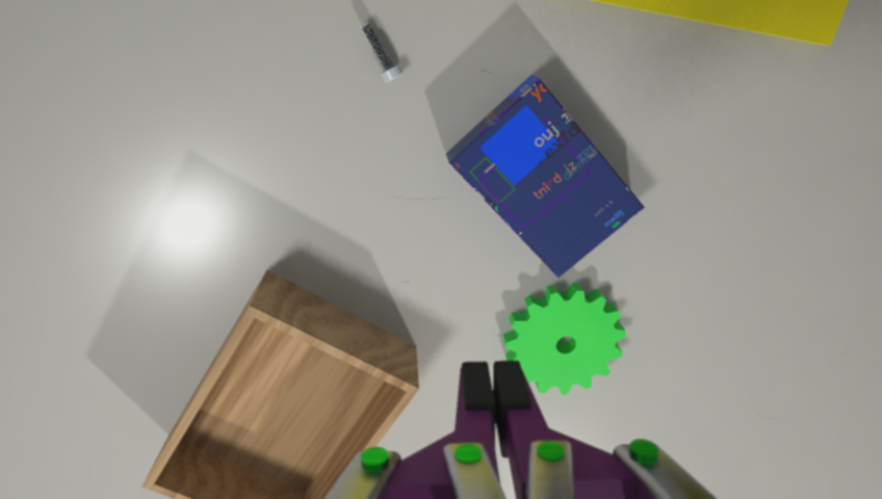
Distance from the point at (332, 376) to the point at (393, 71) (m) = 0.132
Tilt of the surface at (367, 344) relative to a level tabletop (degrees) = 90
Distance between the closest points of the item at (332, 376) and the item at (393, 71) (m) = 0.089
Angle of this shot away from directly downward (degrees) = 24
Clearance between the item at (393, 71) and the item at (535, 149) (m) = 0.033
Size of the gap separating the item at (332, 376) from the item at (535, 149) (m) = 0.067
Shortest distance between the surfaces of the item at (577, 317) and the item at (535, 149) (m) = 0.010
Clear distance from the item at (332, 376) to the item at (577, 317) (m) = 0.038
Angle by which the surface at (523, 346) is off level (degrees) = 0
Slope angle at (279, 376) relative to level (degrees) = 0
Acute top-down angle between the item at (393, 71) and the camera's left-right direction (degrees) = 61
